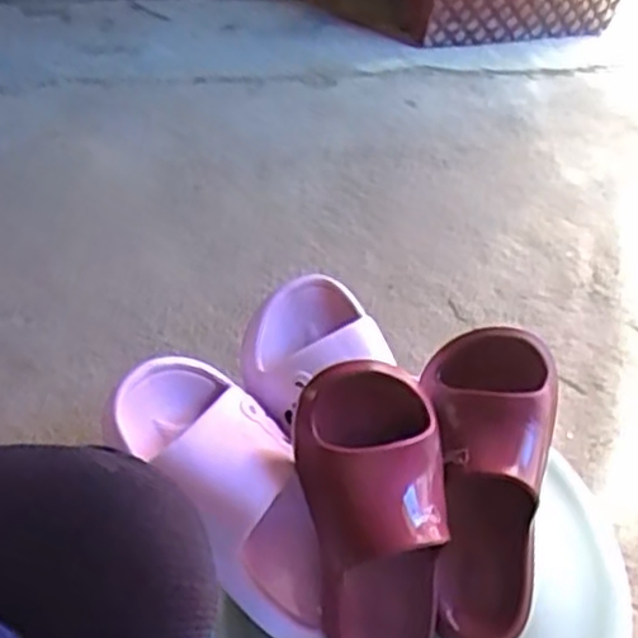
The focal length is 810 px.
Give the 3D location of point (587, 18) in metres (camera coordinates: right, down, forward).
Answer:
(0.414, -0.464, 1.272)

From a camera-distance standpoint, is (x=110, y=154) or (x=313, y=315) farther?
(x=110, y=154)

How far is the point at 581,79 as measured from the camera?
46.90 inches

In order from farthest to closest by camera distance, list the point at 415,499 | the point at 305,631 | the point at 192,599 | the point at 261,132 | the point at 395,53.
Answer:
the point at 395,53
the point at 261,132
the point at 305,631
the point at 415,499
the point at 192,599

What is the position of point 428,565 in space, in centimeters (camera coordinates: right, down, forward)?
(7.8, 17.7, 58.5)

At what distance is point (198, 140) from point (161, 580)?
30.38 inches

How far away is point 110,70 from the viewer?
1.07 m

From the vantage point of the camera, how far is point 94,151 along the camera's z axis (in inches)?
38.60

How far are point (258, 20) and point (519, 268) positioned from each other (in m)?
0.55

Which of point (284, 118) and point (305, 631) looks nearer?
point (305, 631)

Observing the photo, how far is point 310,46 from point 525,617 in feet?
2.73

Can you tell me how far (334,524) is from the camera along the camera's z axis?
542 mm

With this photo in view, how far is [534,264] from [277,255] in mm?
297

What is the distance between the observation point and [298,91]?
109.9 cm

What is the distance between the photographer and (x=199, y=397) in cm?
60.3

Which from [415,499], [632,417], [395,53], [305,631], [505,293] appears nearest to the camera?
[415,499]

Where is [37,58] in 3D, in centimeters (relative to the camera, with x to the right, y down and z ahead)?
(-37.6, -34.7, 106.2)

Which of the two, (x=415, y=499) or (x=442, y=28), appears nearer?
(x=415, y=499)

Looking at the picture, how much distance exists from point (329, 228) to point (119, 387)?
436 millimetres

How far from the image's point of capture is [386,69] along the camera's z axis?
3.773ft

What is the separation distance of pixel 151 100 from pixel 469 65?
0.47 m

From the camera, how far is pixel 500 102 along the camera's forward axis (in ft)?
3.73

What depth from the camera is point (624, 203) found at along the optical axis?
1.14 metres
